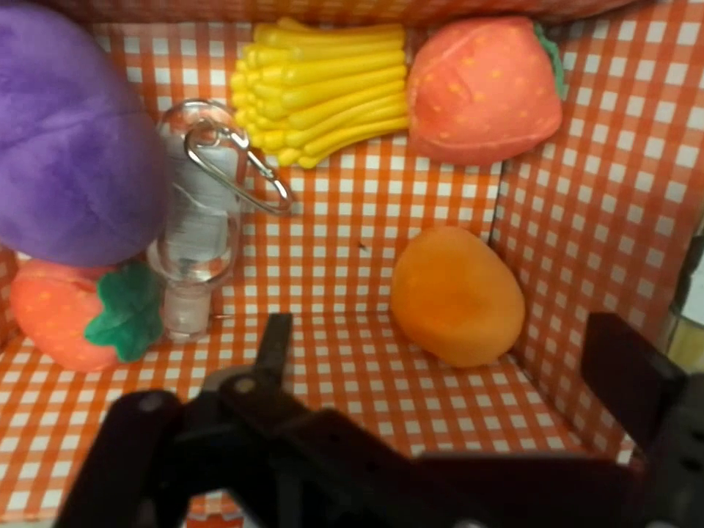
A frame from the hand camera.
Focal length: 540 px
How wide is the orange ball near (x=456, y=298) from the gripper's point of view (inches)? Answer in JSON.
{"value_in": 2.3}
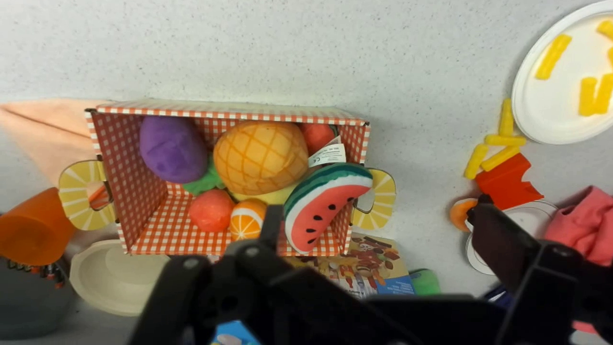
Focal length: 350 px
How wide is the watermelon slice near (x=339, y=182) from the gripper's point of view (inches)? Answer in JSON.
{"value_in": 1.9}
